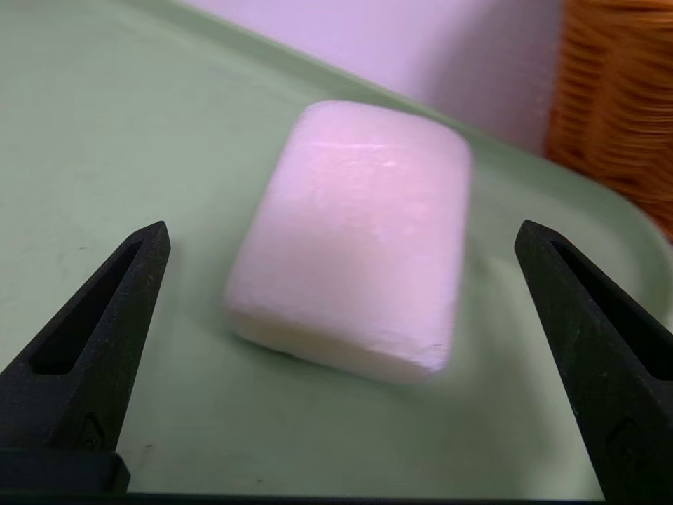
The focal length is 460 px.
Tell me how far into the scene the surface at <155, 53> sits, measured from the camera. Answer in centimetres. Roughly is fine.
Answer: Its depth is about 20 cm.
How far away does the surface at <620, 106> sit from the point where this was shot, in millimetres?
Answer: I'd estimate 133 mm.
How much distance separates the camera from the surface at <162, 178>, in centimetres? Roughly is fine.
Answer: 16 cm or so.
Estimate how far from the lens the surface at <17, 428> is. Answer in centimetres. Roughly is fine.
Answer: I'd estimate 6 cm.
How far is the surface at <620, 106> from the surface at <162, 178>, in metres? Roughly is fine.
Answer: Somewhere around 0.15 m.
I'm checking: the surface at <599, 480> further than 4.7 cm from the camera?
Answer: Yes.
